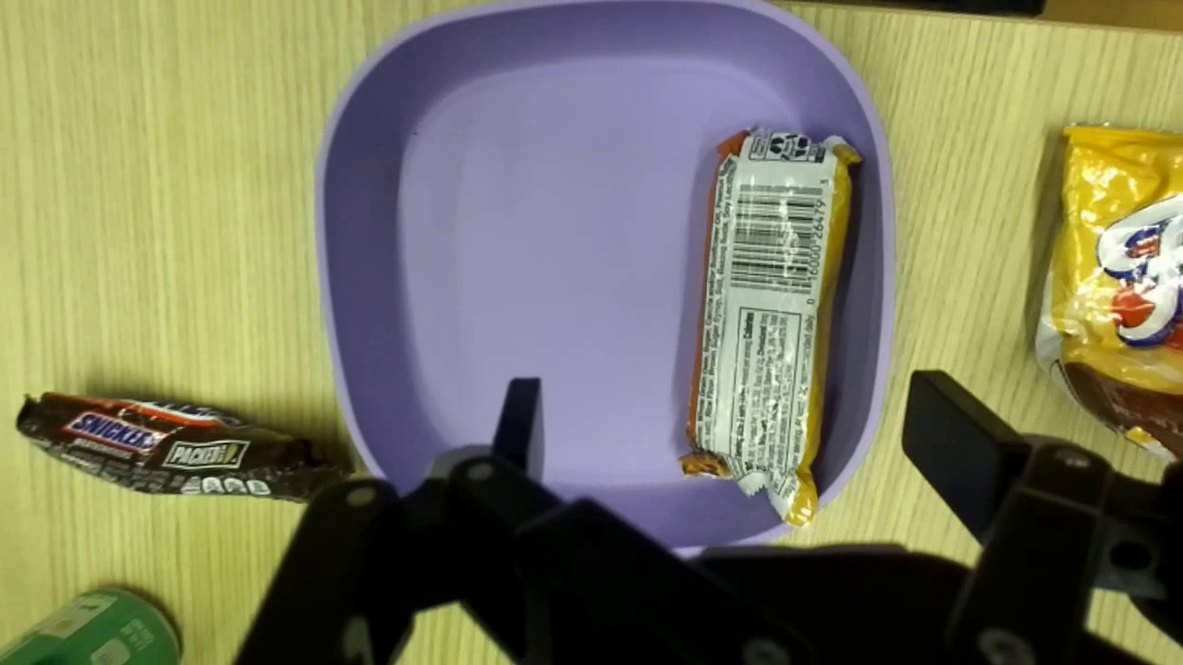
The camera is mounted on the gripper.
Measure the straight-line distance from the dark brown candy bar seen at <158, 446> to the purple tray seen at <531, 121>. approx. 18.8 cm
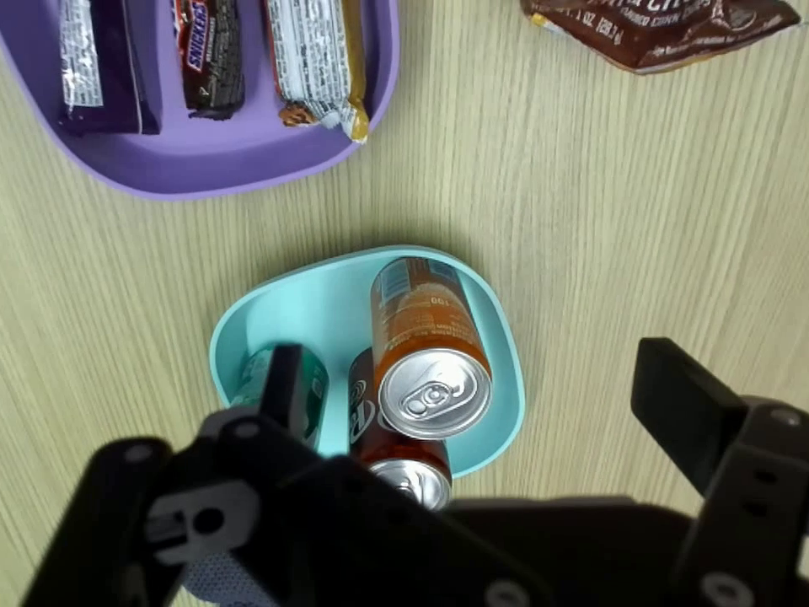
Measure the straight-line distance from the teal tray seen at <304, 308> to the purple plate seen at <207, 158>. approx. 11.0 cm
